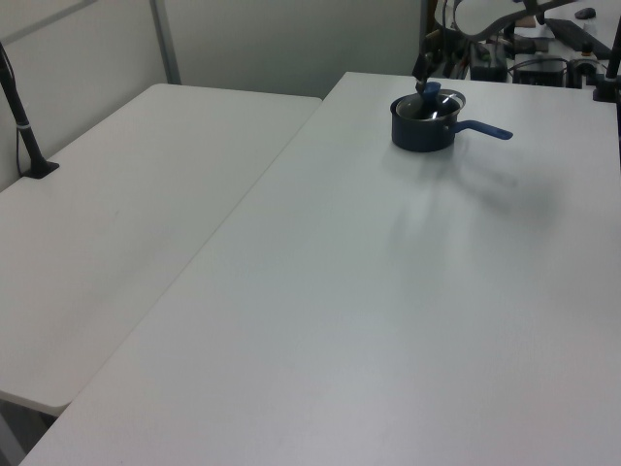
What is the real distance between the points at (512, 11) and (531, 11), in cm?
3.2
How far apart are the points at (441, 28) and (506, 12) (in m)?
0.23
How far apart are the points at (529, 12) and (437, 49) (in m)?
0.29
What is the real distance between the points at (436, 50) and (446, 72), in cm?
12.6
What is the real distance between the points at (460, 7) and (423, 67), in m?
0.22
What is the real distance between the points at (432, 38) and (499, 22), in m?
0.24
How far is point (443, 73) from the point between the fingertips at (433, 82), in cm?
4.3
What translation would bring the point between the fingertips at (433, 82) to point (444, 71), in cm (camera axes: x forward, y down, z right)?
1.3, -2.9, 3.0
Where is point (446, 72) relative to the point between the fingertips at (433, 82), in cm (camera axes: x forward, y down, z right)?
1.0, -2.5, 3.4
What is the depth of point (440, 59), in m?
1.30
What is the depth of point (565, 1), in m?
0.97
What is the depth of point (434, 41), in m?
1.28
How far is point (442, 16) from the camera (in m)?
1.22
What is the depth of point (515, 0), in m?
1.01
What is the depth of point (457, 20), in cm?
109.6
